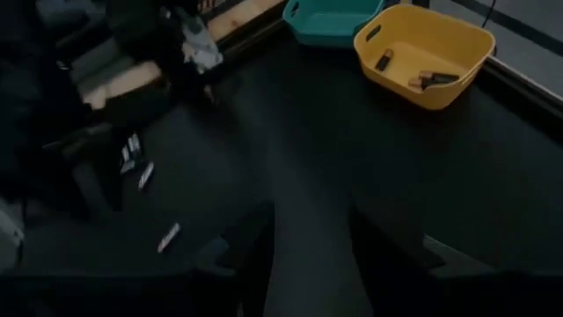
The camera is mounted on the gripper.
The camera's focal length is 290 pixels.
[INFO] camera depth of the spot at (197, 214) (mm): 400
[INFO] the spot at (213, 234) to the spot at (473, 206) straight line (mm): 311
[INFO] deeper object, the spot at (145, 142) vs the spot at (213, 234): spot at (145, 142)
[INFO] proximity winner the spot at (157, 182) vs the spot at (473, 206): spot at (473, 206)
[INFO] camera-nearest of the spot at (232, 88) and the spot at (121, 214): spot at (121, 214)
